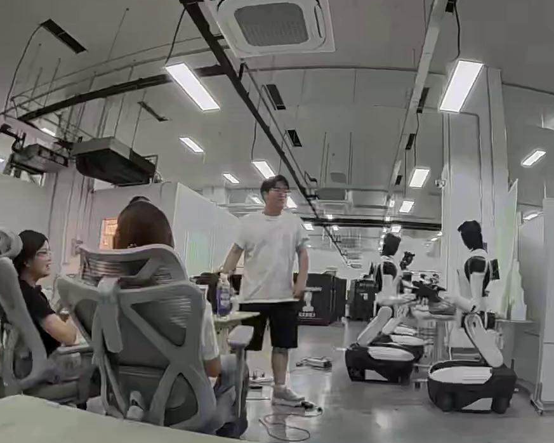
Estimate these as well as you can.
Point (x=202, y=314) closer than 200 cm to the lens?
yes
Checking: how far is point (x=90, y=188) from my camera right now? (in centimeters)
748.1
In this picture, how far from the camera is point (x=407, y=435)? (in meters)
1.832
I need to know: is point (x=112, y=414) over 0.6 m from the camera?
yes
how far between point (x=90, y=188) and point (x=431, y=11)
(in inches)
279.0
